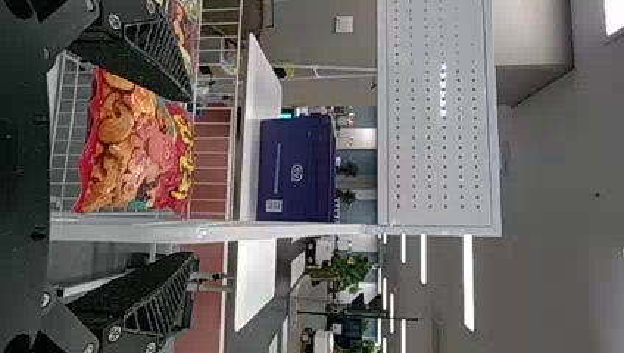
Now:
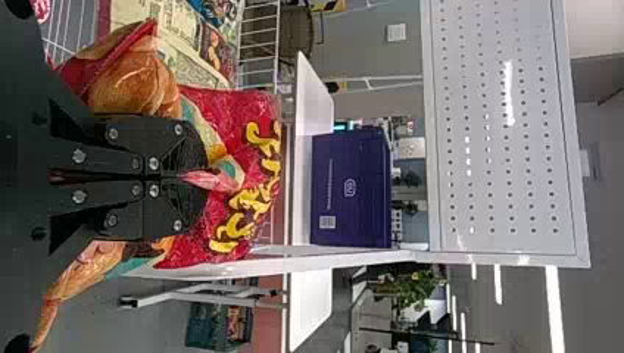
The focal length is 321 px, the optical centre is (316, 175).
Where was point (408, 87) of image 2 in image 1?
[353, 79]
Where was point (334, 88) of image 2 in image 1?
[282, 74]
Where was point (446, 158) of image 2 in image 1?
[395, 142]
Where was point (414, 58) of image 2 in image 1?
[359, 50]
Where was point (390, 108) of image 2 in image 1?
[336, 97]
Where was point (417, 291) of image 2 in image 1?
[352, 275]
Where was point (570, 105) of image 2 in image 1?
[493, 102]
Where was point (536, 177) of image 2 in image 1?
[465, 162]
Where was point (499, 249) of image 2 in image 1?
[435, 222]
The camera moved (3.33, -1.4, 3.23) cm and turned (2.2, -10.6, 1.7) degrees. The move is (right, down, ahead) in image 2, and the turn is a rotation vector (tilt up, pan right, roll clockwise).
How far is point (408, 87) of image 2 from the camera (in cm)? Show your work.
Same point in image 1: (353, 79)
Lens distortion: small
Without the rotation = (353, 79) rotated by (-2.2, 10.6, -1.7) degrees = (412, 87)
Parallax in x = 412 - 408 = 4 px, too small to triangulate
Depth ~ 225.1 cm
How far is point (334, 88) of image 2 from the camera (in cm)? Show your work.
Same point in image 1: (282, 74)
Lens distortion: small
Without the rotation = (282, 74) rotated by (-2.2, 10.6, -1.7) degrees = (339, 88)
Parallax in x = 339 - 334 = 5 px, too small to triangulate
Depth ~ 234.8 cm
